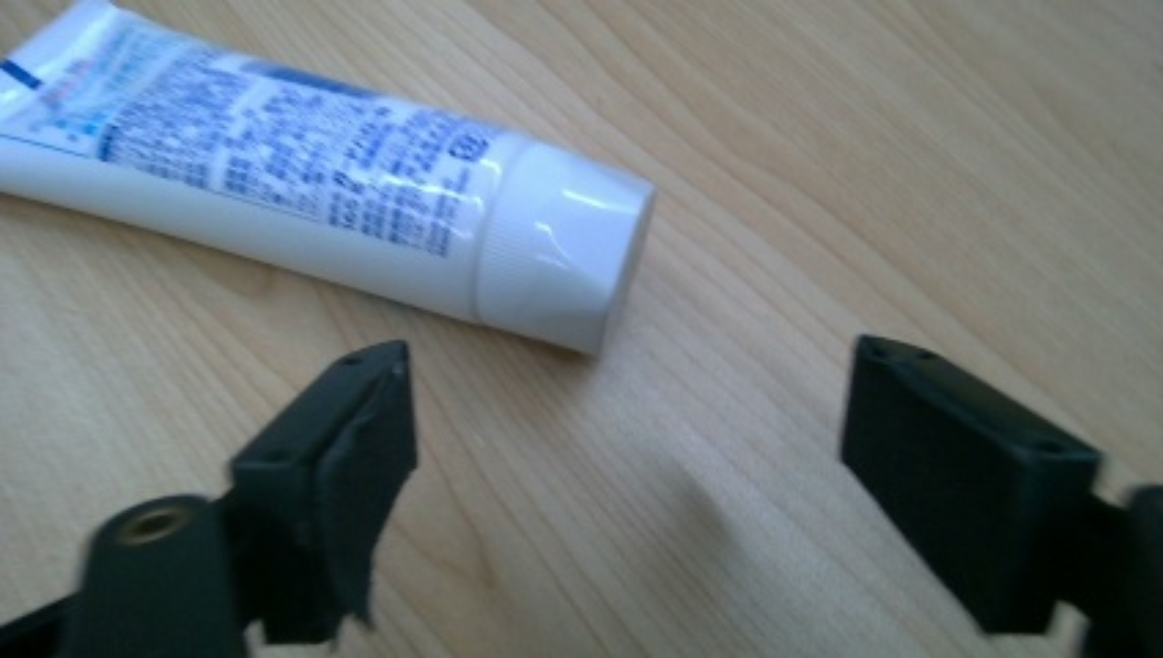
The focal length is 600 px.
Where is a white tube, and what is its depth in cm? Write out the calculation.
Location: (171, 135)
Endpoints: (289, 268), (341, 83)
Apparent size = √((341 - 289)² + (268 - 83)²) = 192 px
Real size ≈ 3.9 cm
Depth = focal length × real size / apparent size = 600 × 3.9 / 192 = 12.2 cm
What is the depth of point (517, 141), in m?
0.113
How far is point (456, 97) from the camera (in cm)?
16.7
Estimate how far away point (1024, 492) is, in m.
0.062
